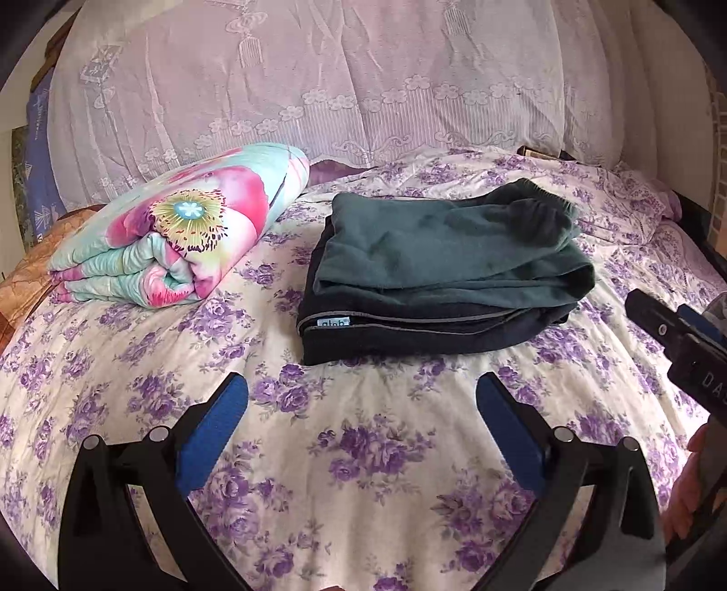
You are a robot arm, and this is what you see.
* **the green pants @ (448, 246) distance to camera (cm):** 24.8
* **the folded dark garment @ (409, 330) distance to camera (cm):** 20.1
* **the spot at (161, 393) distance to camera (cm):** 15.4
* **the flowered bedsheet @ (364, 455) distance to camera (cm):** 14.2
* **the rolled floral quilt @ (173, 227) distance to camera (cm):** 21.7
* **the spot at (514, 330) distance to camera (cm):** 19.9
